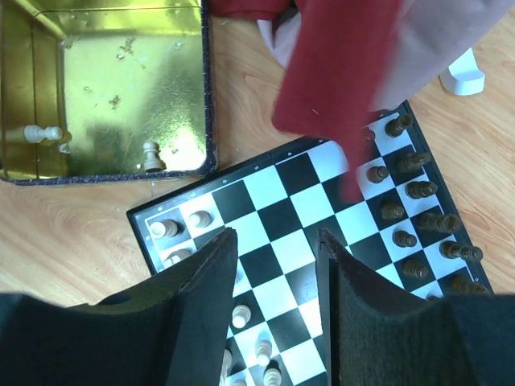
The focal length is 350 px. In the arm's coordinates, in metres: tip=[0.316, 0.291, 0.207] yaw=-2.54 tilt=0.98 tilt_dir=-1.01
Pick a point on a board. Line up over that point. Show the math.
Board: at (270, 197)
Where the gripper would land: (273, 233)
Offset right in the image ~ -0.003 m
Offset up in the image ~ 0.033 m
Image right, in the arm's axes = (cos(yaw), sin(yaw)) = (cos(-2.54), sin(-2.54)) = (-0.824, -0.566)
Image up, in the arm's axes = (-sin(yaw), cos(yaw)) = (0.566, -0.824)
Move = offset right * image right + offset up * image up = -0.003 * (-0.824, -0.566) + 0.033 * (0.566, -0.824) = (0.021, -0.025) m
Target = tip + move = (0.316, 0.291) + (0.021, -0.025) = (0.337, 0.266) m
Distance to move = sqrt(0.021**2 + (-0.025)**2) = 0.033 m
Lined up before the move (within 0.02 m)? 0.033 >= 0.02, so no
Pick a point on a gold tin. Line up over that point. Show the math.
Gold tin: at (101, 68)
Where the gripper would land: (273, 233)
Offset right in the image ~ -0.168 m
Offset up in the image ~ 0.159 m
Image right, in the arm's axes = (cos(yaw), sin(yaw)) = (cos(-2.54), sin(-2.54)) = (-0.824, -0.566)
Image up, in the arm's axes = (-sin(yaw), cos(yaw)) = (0.566, -0.824)
Move = offset right * image right + offset up * image up = -0.168 * (-0.824, -0.566) + 0.159 * (0.566, -0.824) = (0.228, -0.036) m
Target = tip + move = (0.316, 0.291) + (0.228, -0.036) = (0.544, 0.255) m
Distance to move = sqrt(0.228**2 + (-0.036)**2) = 0.231 m
Lined up before the move (within 0.02 m)? 0.231 >= 0.02, so no
